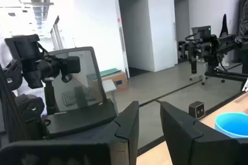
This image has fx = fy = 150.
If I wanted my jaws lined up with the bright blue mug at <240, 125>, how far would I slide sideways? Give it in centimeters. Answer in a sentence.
The left/right displacement of the bright blue mug at <240, 125> relative to the tool tip is 21.3cm right.

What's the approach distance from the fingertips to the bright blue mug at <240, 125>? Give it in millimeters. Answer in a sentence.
Ignoring sideways offset, the bright blue mug at <240, 125> is ahead of the fingertips along the tool axis by 178mm.

